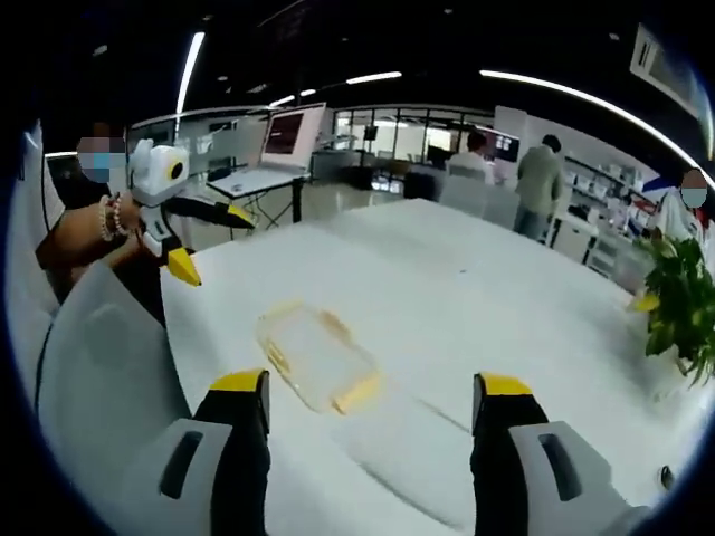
Can you estimate how far the spot at pixel (181,246) is from the spot at pixel (499,288), in inches?

around 23.5 in

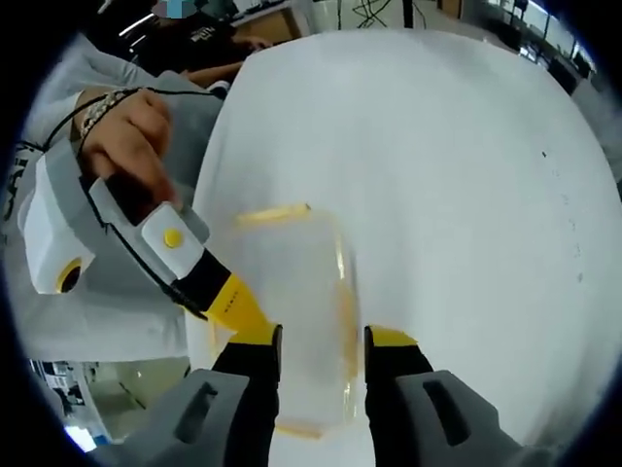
Can you estimate how far the spot at pixel (418,174) is from the spot at pixel (484,273), in inches?

around 5.2 in

